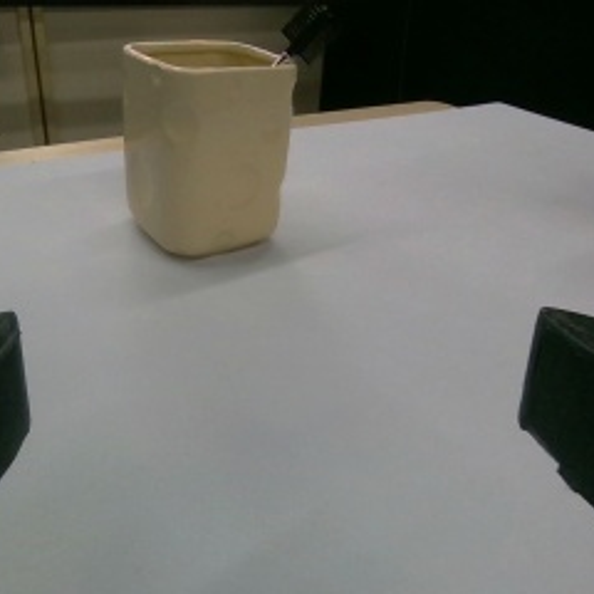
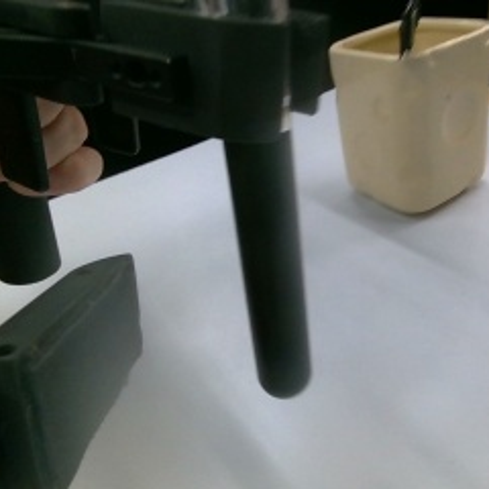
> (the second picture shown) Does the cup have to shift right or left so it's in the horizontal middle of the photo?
Left.
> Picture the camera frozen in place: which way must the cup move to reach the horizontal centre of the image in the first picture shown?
Right.
